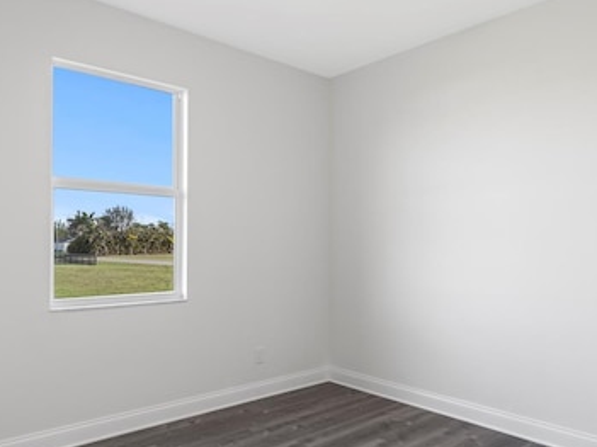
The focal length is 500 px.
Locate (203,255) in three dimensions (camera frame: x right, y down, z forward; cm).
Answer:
(-70, 25, 381)

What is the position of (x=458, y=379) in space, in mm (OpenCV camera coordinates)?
(1165, 1140, 3537)

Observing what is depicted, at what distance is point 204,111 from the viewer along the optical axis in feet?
12.7

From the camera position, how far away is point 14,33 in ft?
10.0

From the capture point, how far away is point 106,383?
3299 millimetres

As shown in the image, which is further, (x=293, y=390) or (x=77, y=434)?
(x=293, y=390)

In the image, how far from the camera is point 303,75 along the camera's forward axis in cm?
454

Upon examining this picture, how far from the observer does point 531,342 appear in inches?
123

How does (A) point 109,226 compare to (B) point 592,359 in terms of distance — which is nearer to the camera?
(B) point 592,359

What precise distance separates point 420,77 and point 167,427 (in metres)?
3.17

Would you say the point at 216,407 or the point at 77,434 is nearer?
the point at 77,434

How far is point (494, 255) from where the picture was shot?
337 centimetres

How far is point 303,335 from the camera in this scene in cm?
441

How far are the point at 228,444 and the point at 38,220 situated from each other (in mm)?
1786

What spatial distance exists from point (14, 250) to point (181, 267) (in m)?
1.09

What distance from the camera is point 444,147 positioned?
374 cm

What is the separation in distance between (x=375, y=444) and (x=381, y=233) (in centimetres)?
172

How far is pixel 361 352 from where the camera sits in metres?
4.31

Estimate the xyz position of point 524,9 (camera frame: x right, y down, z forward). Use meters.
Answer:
(1.48, -1.40, 3.28)

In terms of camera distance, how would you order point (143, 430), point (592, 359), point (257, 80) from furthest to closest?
point (257, 80), point (143, 430), point (592, 359)

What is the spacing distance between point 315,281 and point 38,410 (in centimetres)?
234

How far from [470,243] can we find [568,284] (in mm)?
735

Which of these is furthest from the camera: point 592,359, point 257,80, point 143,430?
point 257,80
